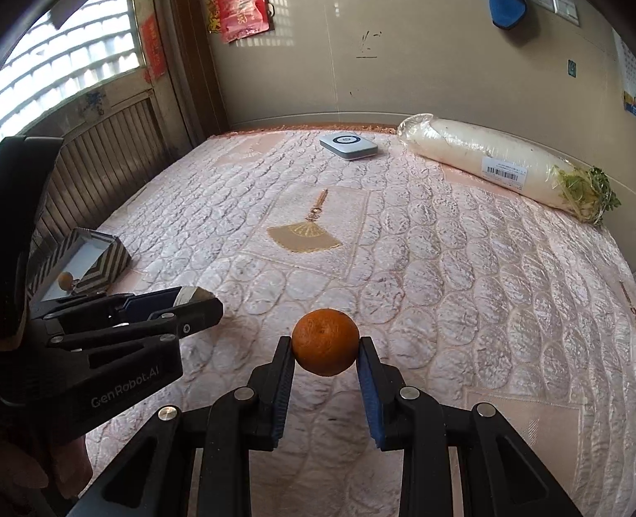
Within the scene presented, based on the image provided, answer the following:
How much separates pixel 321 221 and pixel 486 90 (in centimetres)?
59.5

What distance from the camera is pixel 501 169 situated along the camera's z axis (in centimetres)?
24.0

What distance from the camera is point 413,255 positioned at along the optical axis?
7.87 inches

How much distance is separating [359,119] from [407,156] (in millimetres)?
361

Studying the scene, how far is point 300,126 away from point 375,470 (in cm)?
58.3

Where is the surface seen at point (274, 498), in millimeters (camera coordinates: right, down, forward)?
(-23, 123, 87)

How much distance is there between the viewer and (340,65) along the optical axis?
0.529 metres

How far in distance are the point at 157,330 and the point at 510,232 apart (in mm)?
296

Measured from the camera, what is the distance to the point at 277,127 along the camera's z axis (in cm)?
54.0

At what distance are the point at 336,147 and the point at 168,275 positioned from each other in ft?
0.919

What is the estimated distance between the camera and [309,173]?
0.329 m

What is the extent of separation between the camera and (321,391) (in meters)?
0.132

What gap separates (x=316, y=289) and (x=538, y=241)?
0.234 m

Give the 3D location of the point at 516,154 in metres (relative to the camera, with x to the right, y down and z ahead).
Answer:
(0.236, -0.131, 0.221)

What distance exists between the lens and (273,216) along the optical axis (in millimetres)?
268

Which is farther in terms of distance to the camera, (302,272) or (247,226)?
(247,226)

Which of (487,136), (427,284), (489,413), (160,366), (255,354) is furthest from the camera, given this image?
(487,136)

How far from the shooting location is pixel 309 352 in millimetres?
105

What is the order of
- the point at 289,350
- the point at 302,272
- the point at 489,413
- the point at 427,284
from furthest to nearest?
the point at 302,272, the point at 427,284, the point at 289,350, the point at 489,413

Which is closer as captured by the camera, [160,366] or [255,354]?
[160,366]

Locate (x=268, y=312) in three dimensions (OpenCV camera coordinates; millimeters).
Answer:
(-35, 38, 178)

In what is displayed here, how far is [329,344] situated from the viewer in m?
0.104

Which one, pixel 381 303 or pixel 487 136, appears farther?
pixel 487 136
